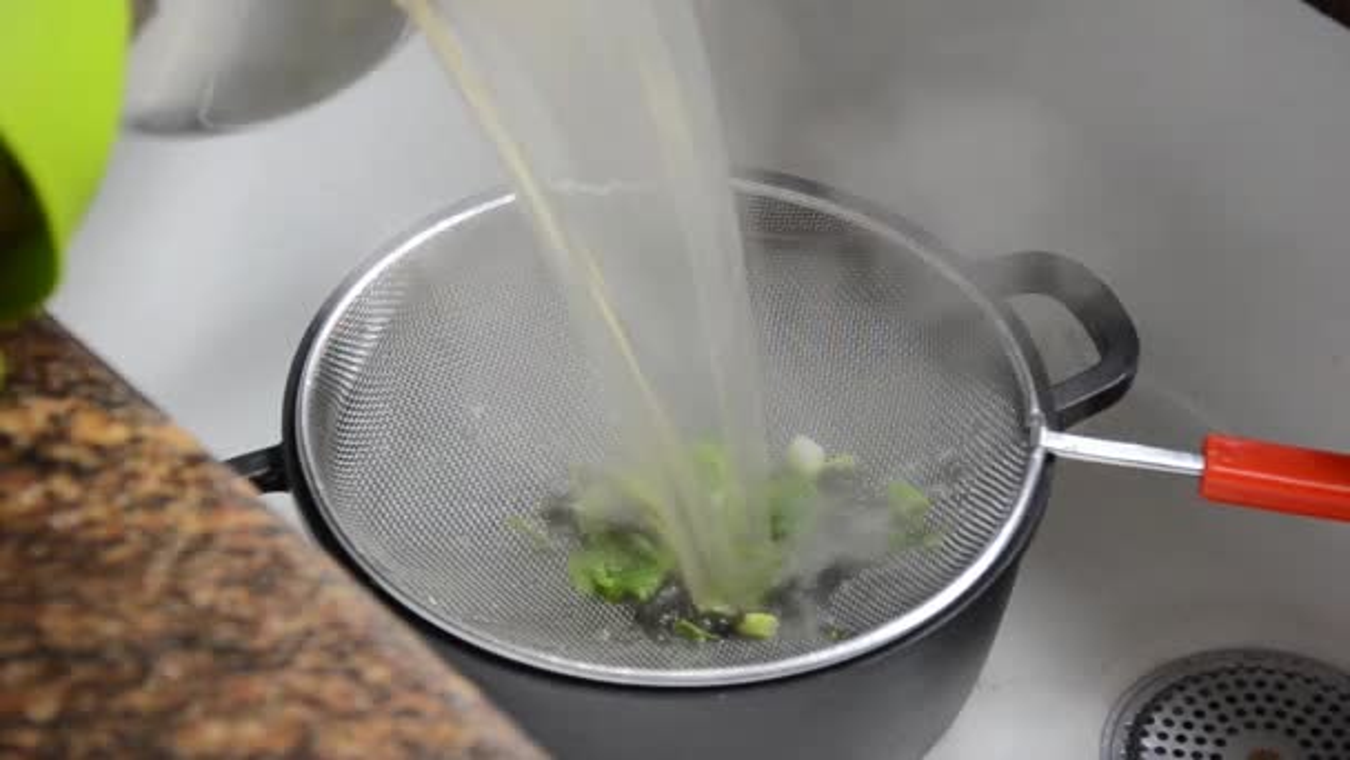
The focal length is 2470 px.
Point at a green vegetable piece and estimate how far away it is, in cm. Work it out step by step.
Location: (618, 567)
Edges: (567, 565), (669, 567)
Span in pixels = sqrt((669 - 567)^2 + (567 - 565)^2) = 102 px
True span: about 3.1 cm
Depth = focal length * true span / span in pixels = 2470 * 3.1 / 102 = 75.1 cm
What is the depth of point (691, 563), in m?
0.750
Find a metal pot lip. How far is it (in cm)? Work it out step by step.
Location: (749, 672)
Edges: (283, 438), (1042, 472)
Span in pixels = sqrt((1042 - 283)^2 + (472 - 438)^2) = 760 px
True span: about 22.0 cm
Depth = focal length * true span / span in pixels = 2470 * 22.0 / 760 = 71.5 cm
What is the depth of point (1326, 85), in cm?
76.1
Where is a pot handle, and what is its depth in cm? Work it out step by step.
Location: (1089, 314)
Edges: (1026, 252), (1120, 398)
Span in pixels = sqrt((1120 - 1026)^2 + (398 - 252)^2) = 174 px
True span: about 5.3 cm
Depth = focal length * true span / span in pixels = 2470 * 5.3 / 174 = 75.2 cm
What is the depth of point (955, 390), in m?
0.797
